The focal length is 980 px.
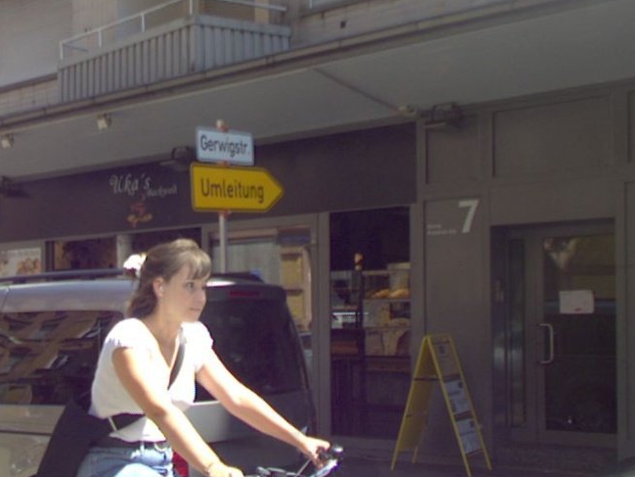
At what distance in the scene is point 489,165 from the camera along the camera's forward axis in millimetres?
9778

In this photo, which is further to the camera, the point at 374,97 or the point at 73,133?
the point at 73,133

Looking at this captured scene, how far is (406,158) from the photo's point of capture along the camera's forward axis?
10135 mm

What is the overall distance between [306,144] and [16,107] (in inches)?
244

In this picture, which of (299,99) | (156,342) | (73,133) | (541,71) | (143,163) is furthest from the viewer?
(143,163)

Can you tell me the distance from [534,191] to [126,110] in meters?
3.93

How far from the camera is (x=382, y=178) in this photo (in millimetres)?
10327

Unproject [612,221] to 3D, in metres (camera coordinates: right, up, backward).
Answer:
(2.61, 0.12, -9.64)

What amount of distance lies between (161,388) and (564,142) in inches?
269

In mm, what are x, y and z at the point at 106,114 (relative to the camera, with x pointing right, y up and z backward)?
(-2198, 1261, -10032)

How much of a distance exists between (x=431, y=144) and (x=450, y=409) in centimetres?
256

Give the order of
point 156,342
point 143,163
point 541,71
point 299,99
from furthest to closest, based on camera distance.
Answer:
point 143,163, point 299,99, point 541,71, point 156,342

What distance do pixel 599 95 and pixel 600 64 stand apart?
1.44 ft

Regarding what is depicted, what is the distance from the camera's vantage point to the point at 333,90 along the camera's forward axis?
30.8 ft

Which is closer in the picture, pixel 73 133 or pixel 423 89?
pixel 423 89

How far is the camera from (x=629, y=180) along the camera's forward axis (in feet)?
29.8

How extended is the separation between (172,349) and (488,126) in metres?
6.97

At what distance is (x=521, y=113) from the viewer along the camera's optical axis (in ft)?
31.7

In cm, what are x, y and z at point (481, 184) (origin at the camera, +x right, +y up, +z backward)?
(149, 48, -976)

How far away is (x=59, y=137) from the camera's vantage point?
35.8 ft

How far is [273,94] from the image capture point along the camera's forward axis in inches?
375

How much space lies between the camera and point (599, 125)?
932cm

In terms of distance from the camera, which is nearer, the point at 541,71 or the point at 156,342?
the point at 156,342
